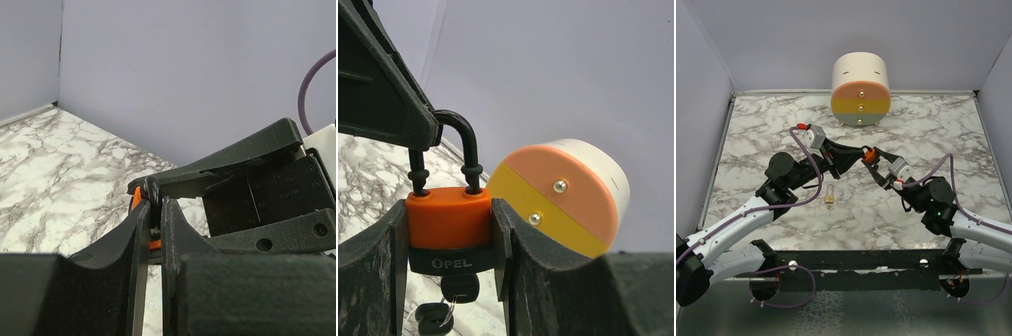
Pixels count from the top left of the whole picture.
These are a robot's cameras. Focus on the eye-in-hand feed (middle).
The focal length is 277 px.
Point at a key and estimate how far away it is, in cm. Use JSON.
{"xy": [460, 285], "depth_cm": 14.5}
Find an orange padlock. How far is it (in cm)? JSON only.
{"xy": [448, 218], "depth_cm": 13.1}
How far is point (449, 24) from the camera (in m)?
0.792
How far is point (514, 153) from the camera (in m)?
0.483
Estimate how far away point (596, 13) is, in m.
0.563
